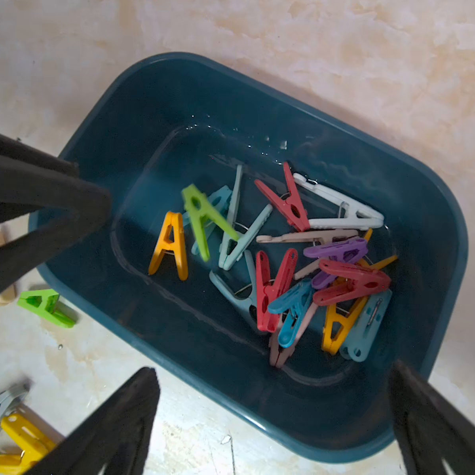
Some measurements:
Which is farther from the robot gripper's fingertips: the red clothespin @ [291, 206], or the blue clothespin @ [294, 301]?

the red clothespin

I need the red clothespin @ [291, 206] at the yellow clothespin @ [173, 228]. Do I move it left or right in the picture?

left

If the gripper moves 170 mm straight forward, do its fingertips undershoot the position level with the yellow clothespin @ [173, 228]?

no

